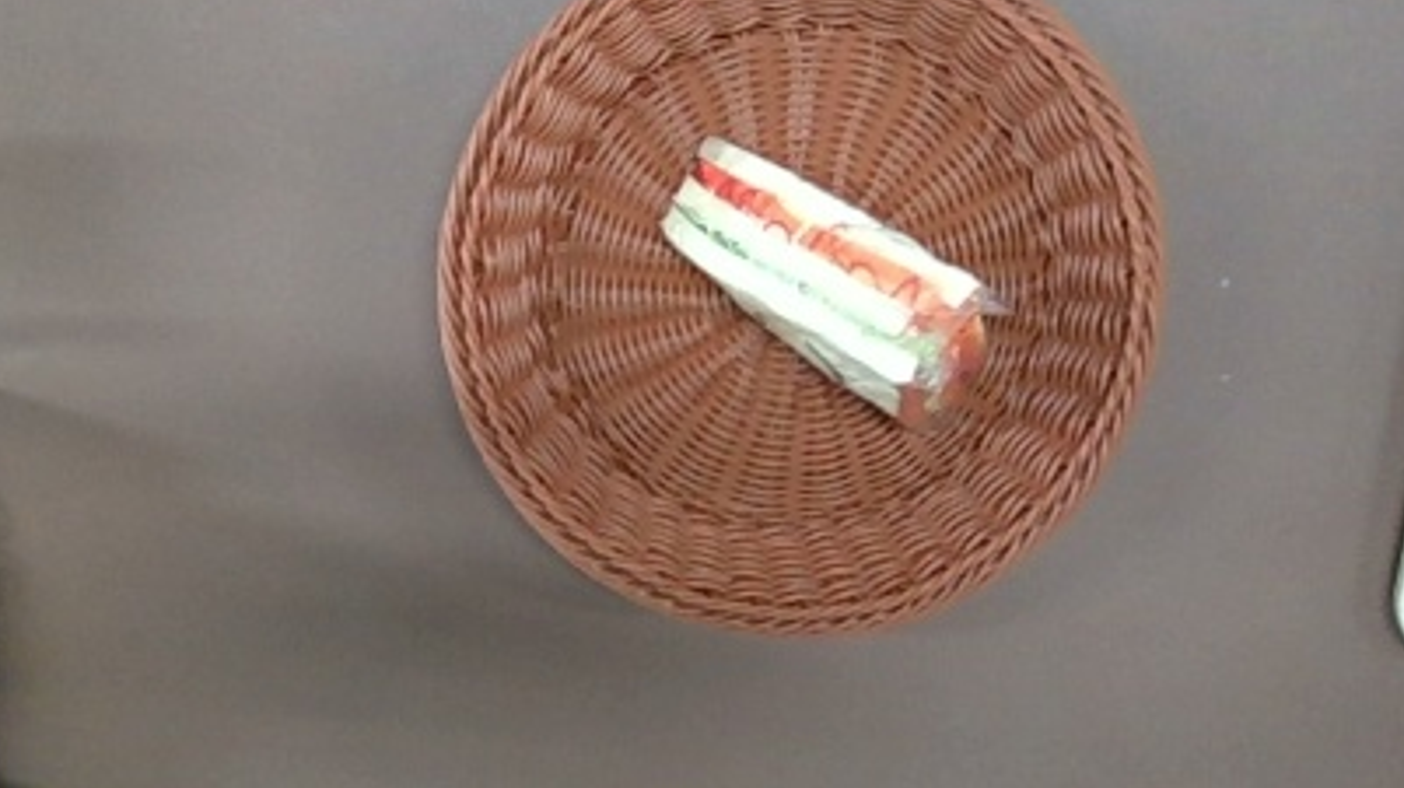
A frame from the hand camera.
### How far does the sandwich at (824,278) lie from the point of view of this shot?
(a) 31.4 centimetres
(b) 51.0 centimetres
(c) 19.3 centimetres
(b)

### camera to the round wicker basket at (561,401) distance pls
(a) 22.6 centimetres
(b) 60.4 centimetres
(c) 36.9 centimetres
(b)

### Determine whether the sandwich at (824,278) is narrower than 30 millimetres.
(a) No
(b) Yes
(a)

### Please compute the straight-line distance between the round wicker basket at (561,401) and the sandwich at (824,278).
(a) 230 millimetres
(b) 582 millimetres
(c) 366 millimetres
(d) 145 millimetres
(d)

